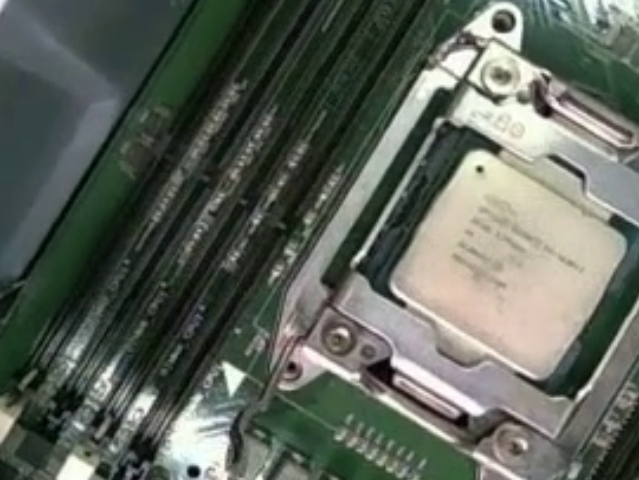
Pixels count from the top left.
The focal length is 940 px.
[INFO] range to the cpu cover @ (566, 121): 216 mm
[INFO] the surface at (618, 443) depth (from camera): 225 mm
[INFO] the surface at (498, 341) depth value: 216 mm
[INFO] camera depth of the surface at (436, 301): 215 mm
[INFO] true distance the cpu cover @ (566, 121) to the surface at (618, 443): 74 mm
